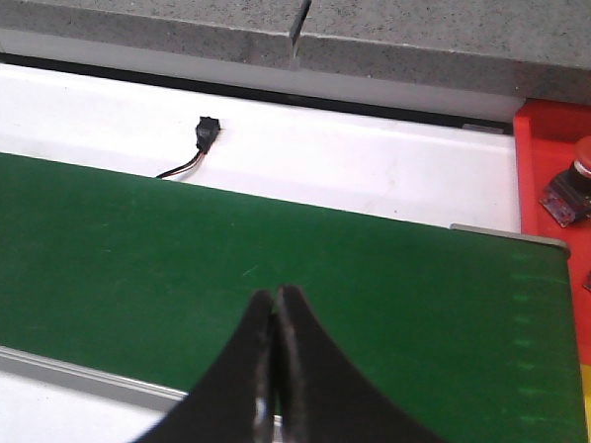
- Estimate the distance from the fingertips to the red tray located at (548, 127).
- 44.2 cm
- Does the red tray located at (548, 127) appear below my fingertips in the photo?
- no
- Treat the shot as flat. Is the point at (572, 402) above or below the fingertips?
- below
